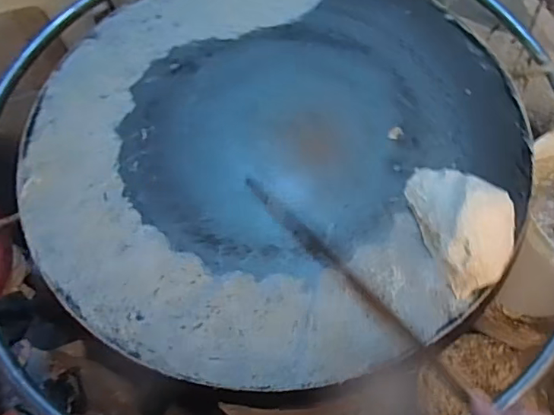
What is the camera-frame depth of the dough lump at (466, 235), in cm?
56.4
